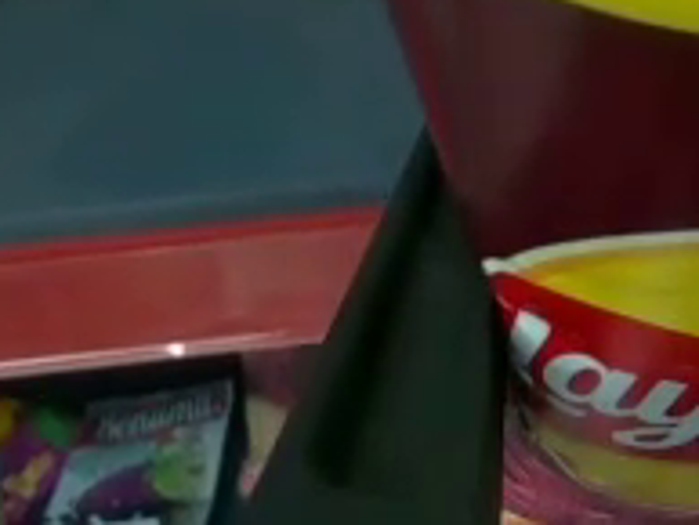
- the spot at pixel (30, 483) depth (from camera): 815 millimetres.
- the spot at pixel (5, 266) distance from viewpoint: 349 millimetres.
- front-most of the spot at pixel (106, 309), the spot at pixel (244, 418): The spot at pixel (106, 309).
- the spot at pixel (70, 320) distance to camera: 355 millimetres.
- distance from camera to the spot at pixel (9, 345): 363 millimetres.
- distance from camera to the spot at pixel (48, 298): 352 millimetres.
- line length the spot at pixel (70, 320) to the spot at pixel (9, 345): 21 millimetres.
